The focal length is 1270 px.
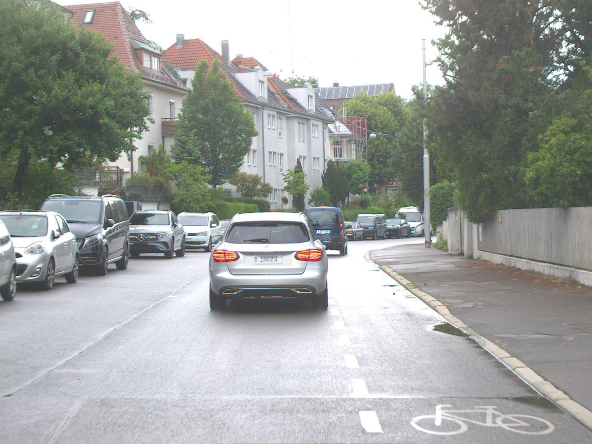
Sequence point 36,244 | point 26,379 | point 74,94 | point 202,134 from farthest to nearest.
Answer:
point 202,134
point 74,94
point 36,244
point 26,379

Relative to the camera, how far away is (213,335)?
625 inches

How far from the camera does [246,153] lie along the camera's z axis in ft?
258

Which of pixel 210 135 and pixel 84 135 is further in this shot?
pixel 210 135

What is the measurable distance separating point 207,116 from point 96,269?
48909mm

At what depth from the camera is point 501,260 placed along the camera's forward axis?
30.1 m

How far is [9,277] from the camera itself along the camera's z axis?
20476mm

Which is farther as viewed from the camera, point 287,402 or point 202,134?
point 202,134

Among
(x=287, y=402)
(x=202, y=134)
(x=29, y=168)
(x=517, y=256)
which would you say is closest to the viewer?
(x=287, y=402)

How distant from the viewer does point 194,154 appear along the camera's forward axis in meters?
76.4

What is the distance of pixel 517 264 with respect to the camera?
27780 mm

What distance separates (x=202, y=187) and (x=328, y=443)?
2583 inches

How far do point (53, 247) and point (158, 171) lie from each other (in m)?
49.2

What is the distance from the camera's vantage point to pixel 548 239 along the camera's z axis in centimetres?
2452

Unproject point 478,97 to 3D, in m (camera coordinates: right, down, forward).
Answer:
(3.79, -2.55, 26.23)

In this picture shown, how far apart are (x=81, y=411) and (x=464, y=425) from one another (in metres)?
2.88

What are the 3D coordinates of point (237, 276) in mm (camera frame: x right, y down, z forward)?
(-822, 752, 17740)

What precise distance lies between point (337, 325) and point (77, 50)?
29918 millimetres

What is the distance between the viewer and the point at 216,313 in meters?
18.9

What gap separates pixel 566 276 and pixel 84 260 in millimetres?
10063

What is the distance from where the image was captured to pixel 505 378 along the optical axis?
11724 mm

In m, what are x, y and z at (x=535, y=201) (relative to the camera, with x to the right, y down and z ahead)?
(5.00, -0.43, 26.45)

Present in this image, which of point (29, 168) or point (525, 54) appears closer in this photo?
point (525, 54)
